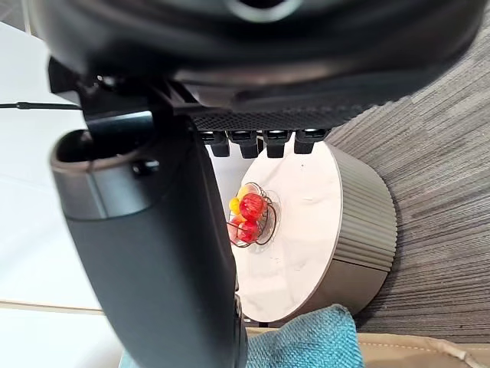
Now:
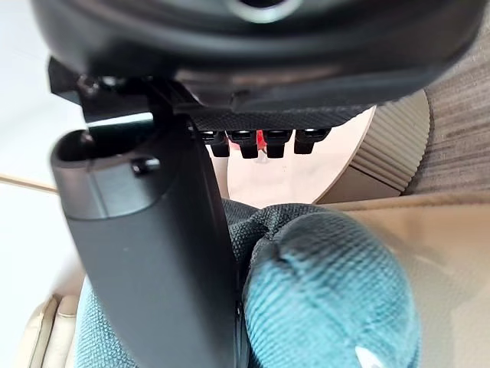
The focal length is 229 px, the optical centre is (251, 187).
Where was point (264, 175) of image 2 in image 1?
[260, 268]
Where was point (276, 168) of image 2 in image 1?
[269, 260]
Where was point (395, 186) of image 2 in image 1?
[380, 268]
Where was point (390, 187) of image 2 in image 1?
[376, 270]
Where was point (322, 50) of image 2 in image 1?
on the gripper
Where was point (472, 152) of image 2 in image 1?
[437, 230]
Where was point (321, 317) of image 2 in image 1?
out of view
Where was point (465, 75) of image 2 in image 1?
[413, 164]
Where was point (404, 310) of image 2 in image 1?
out of view
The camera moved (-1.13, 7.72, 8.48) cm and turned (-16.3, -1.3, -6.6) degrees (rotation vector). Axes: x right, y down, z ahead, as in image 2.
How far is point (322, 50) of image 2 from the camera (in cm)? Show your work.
In image 1: it moves with the camera, so can't triangulate
Depth by eye ≈ 4.5 cm
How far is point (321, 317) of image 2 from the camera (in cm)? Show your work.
In image 1: out of view, so can't triangulate
Depth by eye ≈ 7.3 cm
